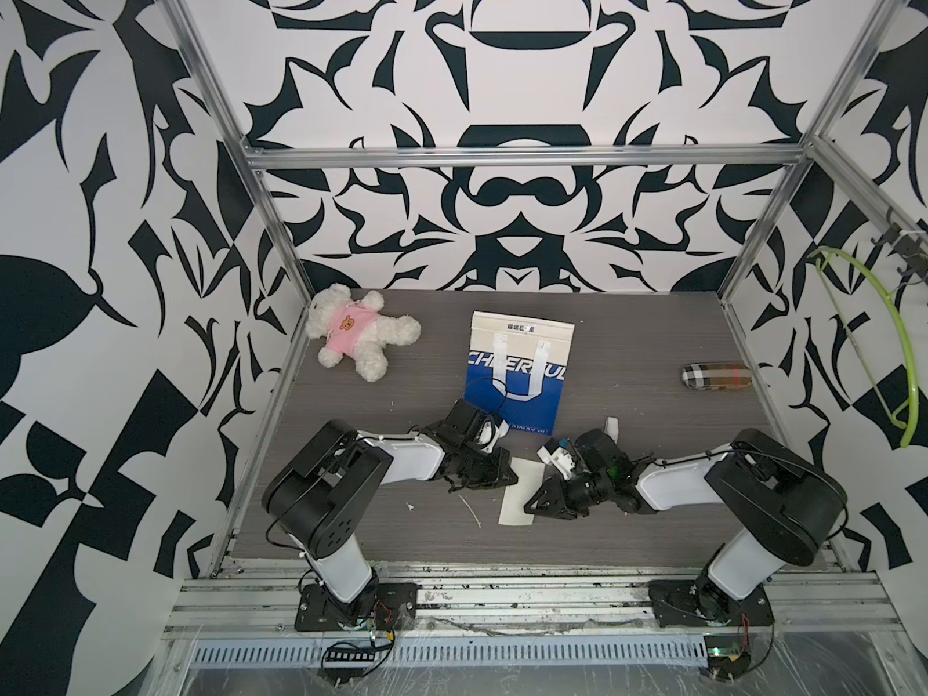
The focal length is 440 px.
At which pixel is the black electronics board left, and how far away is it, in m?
(339, 654), 0.736 m
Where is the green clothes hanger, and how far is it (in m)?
(895, 416), 0.712 m
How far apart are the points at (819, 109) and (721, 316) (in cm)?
51.4
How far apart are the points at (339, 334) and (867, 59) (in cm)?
118.5
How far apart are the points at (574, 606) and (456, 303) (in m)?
0.788
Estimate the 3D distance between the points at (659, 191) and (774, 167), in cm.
24.8
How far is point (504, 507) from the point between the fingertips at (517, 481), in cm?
5.6
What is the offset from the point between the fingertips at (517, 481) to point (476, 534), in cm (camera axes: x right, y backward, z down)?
-7.9, 5.6, 8.2
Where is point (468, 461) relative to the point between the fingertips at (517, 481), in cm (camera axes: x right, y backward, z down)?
-9.1, 10.1, -6.8
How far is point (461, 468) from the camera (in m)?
0.786
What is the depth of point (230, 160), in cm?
92.5
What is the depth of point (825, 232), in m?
0.903
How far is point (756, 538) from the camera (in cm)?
49.6
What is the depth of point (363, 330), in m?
1.039
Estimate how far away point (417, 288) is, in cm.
123.8
